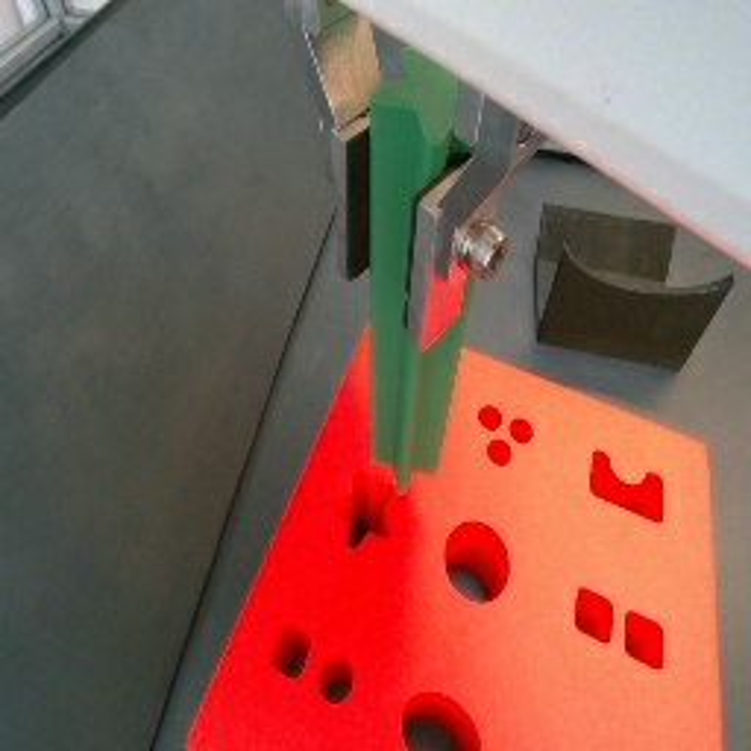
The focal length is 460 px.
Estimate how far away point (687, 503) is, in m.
0.268
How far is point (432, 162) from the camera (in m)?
0.113
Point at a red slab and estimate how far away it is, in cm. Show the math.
Position in the image: (582, 526)
Opposite edges: (274, 547), (711, 547)
Span in pixels = 711 − 274 = 437 px
Real span ≈ 24.4 cm
Depth = focal length × real span / span in pixels = 460 × 24.4 / 437 = 25.7 cm
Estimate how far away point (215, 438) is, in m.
0.318
